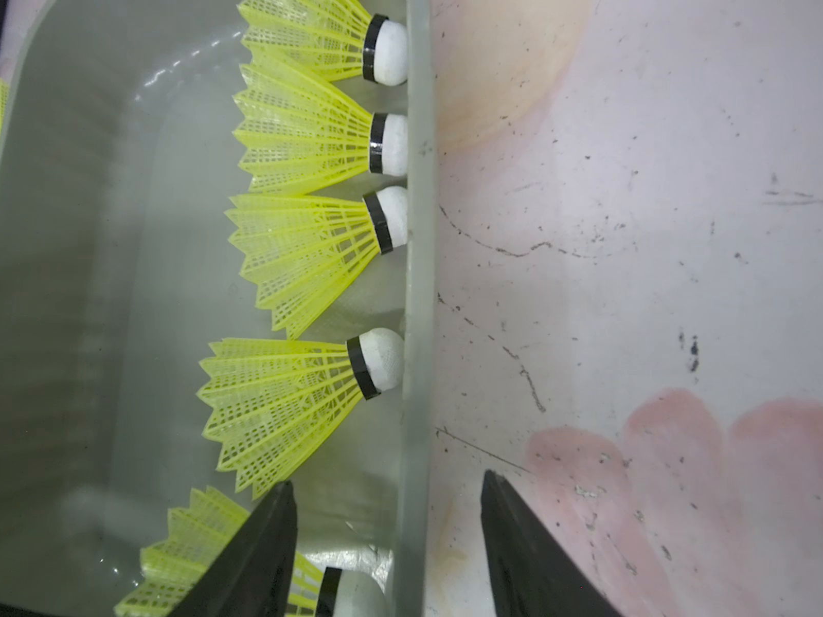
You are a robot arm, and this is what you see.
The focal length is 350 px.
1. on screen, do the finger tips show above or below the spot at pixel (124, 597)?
above
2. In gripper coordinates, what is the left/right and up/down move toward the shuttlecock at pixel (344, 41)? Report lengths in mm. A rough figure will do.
left: 22, up: 118
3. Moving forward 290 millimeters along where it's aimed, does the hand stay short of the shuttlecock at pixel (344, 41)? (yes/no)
no
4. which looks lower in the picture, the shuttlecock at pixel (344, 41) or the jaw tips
the jaw tips
